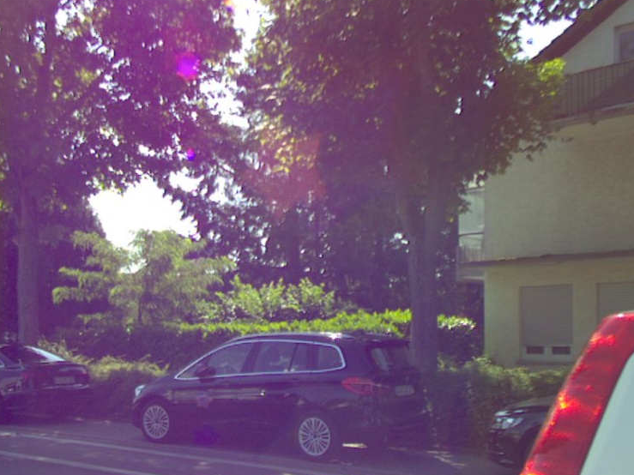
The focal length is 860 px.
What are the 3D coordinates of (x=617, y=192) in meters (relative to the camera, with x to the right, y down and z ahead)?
(6.34, -0.88, 19.71)

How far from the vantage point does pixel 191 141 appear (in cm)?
1925

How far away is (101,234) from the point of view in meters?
26.2

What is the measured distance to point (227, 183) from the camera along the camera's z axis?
3947 cm

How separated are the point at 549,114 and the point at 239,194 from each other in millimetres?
30431

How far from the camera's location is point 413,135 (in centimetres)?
1278

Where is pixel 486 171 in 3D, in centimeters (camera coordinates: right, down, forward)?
(245, -93, 1332)

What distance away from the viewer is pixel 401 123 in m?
12.7

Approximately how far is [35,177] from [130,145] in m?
2.36

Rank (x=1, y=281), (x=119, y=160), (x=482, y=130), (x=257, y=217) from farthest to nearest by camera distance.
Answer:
1. (x=257, y=217)
2. (x=1, y=281)
3. (x=119, y=160)
4. (x=482, y=130)

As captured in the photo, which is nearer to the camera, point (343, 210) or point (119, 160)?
point (119, 160)

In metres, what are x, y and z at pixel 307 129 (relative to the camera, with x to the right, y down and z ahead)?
(-0.19, -1.60, 13.46)

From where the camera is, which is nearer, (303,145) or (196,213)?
(303,145)

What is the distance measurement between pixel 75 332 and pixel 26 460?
15.0 metres

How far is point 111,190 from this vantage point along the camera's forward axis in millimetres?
21206

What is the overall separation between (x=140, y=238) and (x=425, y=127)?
11290mm

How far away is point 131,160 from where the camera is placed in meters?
20.0

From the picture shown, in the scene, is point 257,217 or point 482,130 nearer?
point 482,130

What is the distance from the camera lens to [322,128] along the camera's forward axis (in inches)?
520

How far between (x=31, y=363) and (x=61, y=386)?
0.74 meters

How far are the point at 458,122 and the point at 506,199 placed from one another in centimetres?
900

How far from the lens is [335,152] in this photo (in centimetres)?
1379

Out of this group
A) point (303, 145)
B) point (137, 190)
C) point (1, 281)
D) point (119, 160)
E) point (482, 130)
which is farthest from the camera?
point (1, 281)
